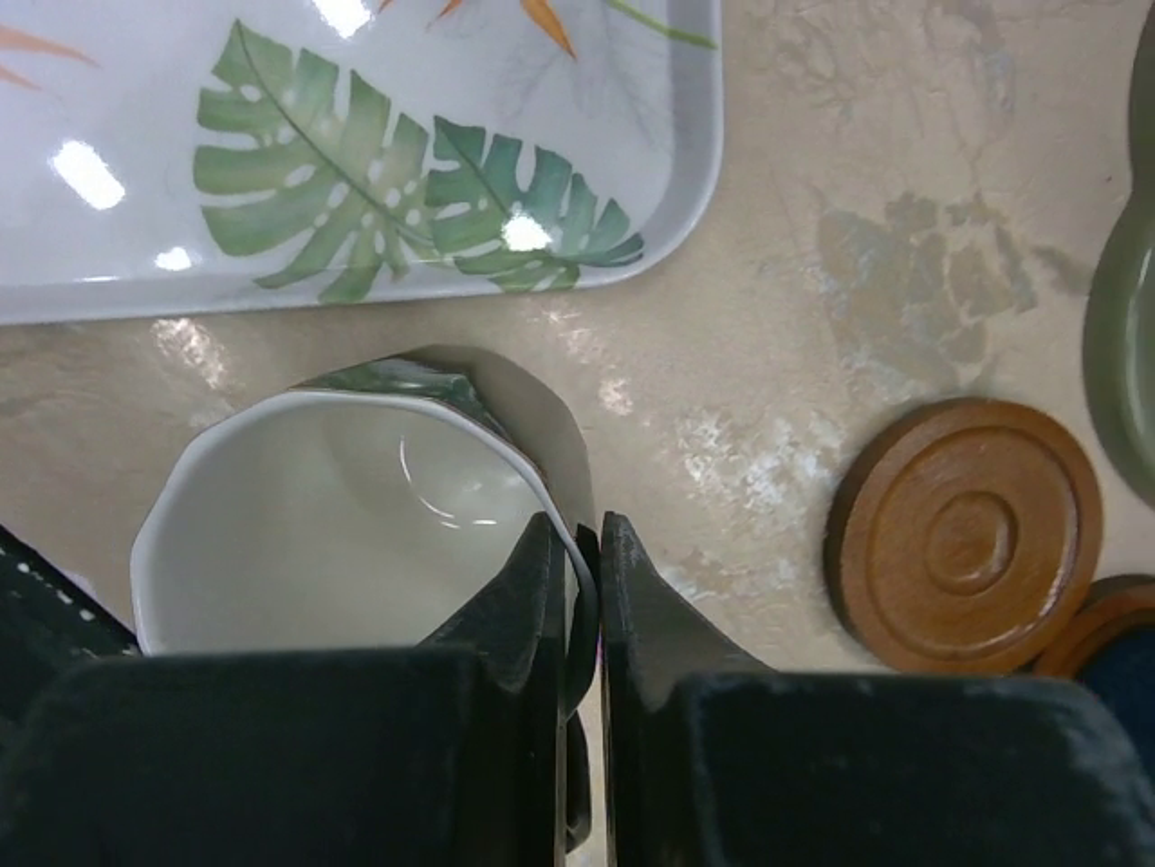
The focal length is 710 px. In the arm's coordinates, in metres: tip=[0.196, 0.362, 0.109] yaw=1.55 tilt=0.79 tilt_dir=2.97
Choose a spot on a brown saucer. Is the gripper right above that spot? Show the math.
Brown saucer: at (964, 528)
Where the gripper would land: (547, 472)
Offset right in the picture ≈ 0.157 m
Offset up in the picture ≈ -0.025 m
Picture right, in the arm's axes = (cos(yaw), sin(yaw)) = (cos(1.55), sin(1.55)) = (0.021, 1.000)
Picture up, in the arm's axes = (-sin(yaw), cos(yaw)) = (-1.000, 0.021)
Move = offset right × picture right + offset up × picture up = 0.157 × (0.021, 1.000) + (-0.025) × (-1.000, 0.021) = (0.028, 0.156) m
Target = tip + move = (0.196, 0.362) + (0.028, 0.156) = (0.224, 0.518) m
Length of the move = √(0.028² + 0.156²) = 0.158 m
Lined up (within 0.02 m)? 0.158 ≥ 0.02, so no
